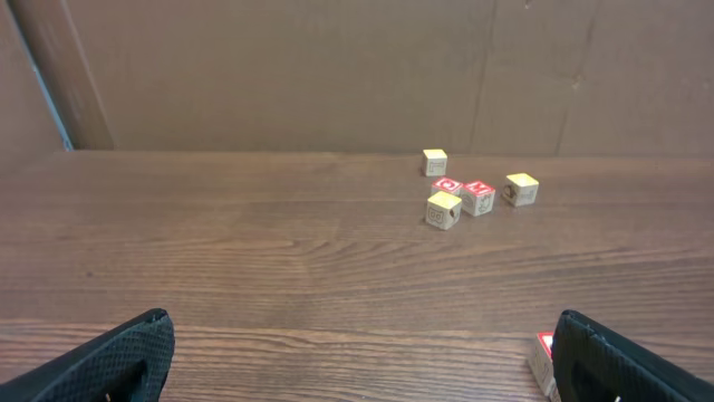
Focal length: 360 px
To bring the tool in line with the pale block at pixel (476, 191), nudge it right.
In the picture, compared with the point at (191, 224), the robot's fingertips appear lower.
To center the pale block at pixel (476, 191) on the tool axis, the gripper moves 5.6 inches to the right and 4.3 inches down.
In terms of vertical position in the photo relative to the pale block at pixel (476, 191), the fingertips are further down.
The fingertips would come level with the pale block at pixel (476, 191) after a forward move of 12.9 inches.
